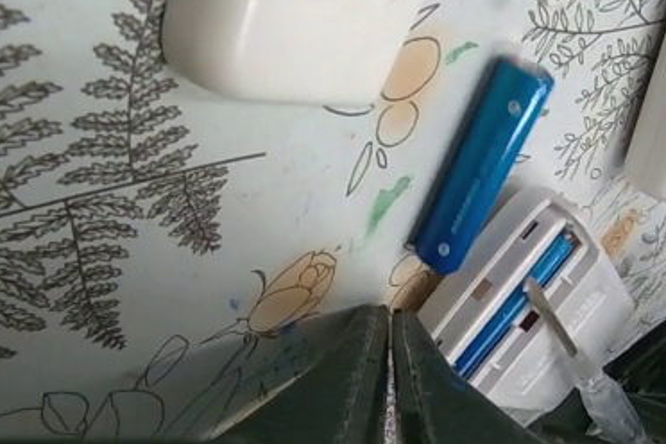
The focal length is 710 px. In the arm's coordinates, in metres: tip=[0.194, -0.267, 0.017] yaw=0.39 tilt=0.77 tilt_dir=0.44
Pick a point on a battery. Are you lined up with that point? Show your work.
Battery: pixel (484, 163)
Where the gripper would land if it went straight down: (387, 325)
Error right in the image: about 0.021 m
Error up in the image: about 0.037 m
Image right, in the arm's axes = (cos(yaw), sin(yaw)) = (cos(0.39), sin(0.39)) = (0.925, 0.380)
Image up, in the arm's axes = (-sin(yaw), cos(yaw)) = (-0.380, 0.925)
Move = error right * image right + error up * image up = 0.021 * (0.925, 0.380) + 0.037 * (-0.380, 0.925) = (0.005, 0.042) m
Target = tip + move = (0.194, -0.267) + (0.005, 0.042) = (0.199, -0.225) m
Length of the move = sqrt(0.005^2 + 0.042^2) = 0.042 m
Lined up (within 0.02 m)? 0.042 >= 0.02, so no
